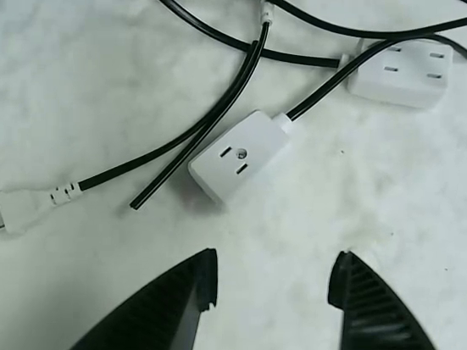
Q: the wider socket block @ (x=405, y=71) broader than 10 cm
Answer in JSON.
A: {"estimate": false}
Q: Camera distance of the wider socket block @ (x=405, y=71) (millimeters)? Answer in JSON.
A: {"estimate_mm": 197}
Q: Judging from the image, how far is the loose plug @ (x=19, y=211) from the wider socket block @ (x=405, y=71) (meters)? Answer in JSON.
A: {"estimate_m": 0.208}
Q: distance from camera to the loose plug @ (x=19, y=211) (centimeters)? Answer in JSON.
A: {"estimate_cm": 19.3}
